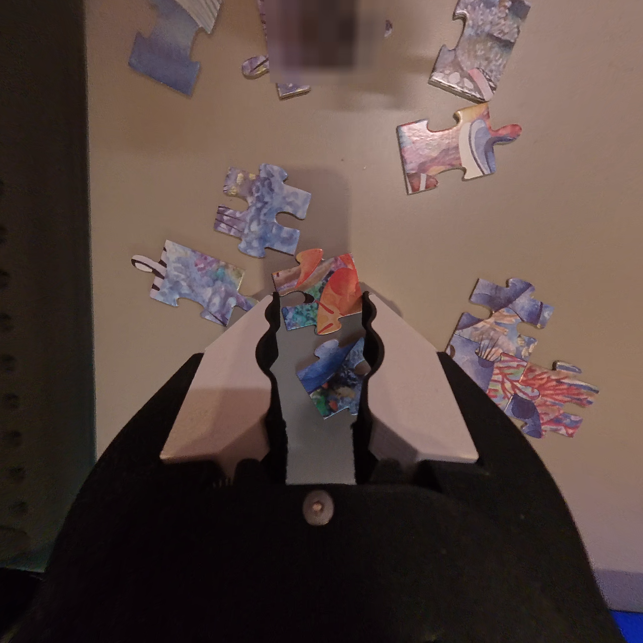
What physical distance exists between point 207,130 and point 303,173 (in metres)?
0.055

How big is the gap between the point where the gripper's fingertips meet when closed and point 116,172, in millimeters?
130

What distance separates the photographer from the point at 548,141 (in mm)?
141

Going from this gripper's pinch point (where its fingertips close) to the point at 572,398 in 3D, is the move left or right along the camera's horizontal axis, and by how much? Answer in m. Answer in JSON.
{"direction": "right", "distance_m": 0.149}

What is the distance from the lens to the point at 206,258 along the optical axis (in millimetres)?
152

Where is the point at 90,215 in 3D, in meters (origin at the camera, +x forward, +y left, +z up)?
(0.149, 0.128, 0.059)

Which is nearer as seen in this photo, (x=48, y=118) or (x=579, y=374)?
(x=48, y=118)

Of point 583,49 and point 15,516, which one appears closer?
point 583,49

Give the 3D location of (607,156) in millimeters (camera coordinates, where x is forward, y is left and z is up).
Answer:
(141, -150, 86)

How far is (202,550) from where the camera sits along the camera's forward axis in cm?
4.4

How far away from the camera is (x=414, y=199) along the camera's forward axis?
5.76 inches

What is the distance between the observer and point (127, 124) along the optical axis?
0.142 m

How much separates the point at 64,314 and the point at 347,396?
6.44 inches

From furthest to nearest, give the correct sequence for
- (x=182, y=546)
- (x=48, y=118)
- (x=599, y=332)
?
(x=599, y=332) → (x=48, y=118) → (x=182, y=546)

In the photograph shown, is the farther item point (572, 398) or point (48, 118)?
point (572, 398)

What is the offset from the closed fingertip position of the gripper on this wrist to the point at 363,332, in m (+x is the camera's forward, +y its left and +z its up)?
(0.005, -0.024, -0.021)

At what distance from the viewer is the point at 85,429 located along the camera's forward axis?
16.2 centimetres

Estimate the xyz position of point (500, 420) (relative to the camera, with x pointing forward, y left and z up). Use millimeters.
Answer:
(70, -46, -26)

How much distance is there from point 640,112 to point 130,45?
262 millimetres

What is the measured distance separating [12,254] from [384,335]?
0.606 feet

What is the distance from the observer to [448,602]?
39 mm

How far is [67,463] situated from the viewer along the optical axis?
15.8 centimetres

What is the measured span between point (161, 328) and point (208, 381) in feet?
0.329

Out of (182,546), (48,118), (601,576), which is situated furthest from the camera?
(601,576)

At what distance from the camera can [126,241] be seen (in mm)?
151

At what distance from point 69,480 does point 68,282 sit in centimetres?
11.7

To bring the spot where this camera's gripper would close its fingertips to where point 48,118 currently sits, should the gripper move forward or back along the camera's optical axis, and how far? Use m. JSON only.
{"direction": "back", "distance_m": 0.022}
